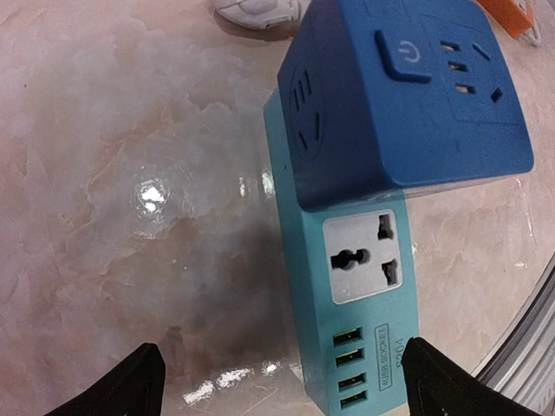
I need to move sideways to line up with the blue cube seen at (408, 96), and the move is 1 inch right.
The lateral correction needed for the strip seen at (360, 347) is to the right.
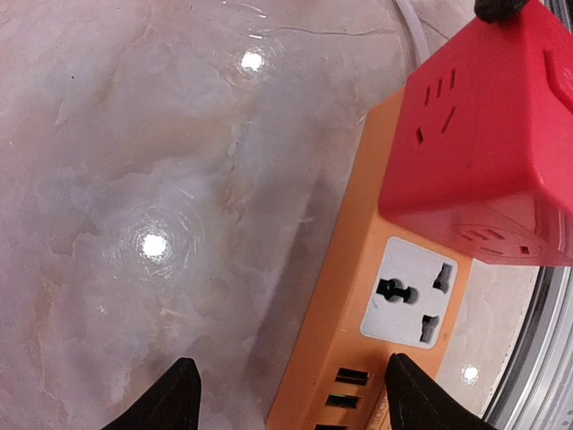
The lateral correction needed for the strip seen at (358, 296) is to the right.
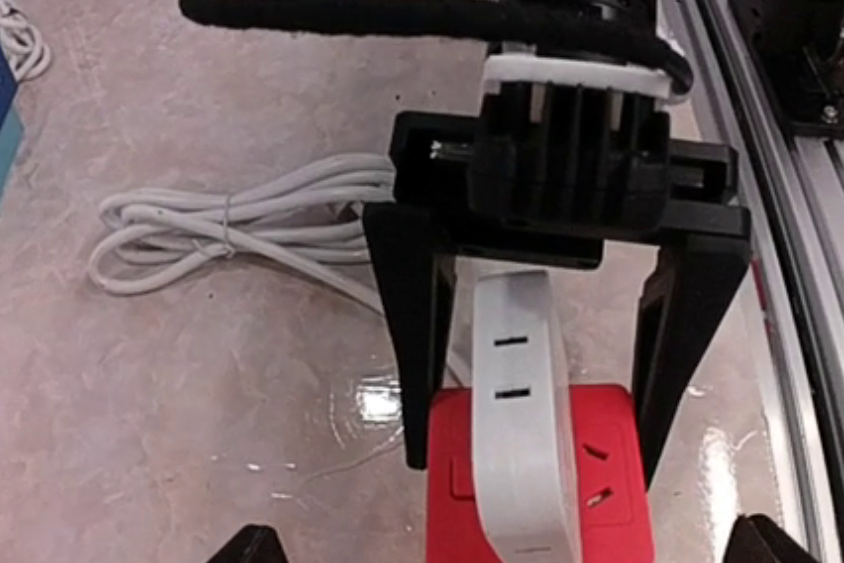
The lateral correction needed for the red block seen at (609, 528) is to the right.
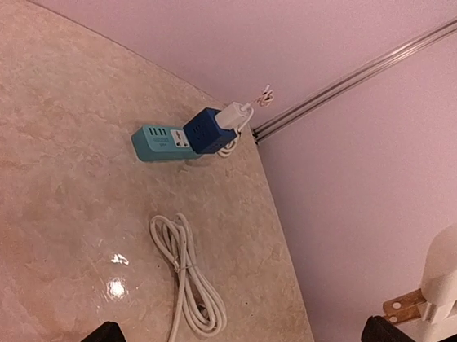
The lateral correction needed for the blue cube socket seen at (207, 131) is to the left.
